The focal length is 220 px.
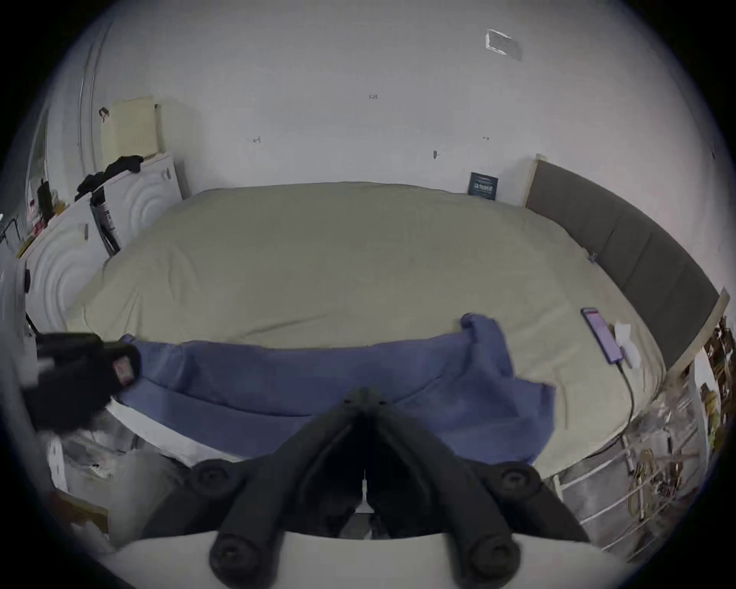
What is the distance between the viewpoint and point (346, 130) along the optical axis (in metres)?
0.901

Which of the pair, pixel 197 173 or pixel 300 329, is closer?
pixel 300 329

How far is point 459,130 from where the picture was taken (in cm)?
85.1

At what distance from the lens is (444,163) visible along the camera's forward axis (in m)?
0.986

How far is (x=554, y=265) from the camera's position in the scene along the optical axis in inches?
19.24

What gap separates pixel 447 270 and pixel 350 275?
21.0cm

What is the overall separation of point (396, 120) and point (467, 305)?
3.329 feet

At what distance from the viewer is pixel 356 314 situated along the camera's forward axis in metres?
0.345

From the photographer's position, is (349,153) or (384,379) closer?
(384,379)

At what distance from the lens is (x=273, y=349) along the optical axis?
27.5 centimetres

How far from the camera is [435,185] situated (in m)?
1.070

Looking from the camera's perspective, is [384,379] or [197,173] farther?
[197,173]

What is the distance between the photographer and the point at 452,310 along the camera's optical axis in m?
0.362

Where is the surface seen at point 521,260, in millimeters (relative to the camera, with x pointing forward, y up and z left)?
(501, 94, -424)

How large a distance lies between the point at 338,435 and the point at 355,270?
380mm

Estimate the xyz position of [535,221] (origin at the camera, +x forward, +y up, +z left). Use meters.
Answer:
(0.754, 0.332, -0.752)

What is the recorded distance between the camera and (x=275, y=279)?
40.1 centimetres

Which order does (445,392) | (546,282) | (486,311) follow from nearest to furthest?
(445,392) → (486,311) → (546,282)

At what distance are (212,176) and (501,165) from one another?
176.2 centimetres

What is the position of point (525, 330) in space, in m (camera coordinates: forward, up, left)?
(0.330, -0.065, -0.290)

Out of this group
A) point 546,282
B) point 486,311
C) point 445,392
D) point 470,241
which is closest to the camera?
point 445,392

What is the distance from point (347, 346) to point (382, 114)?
111.4 cm

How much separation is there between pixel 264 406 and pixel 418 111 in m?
1.258
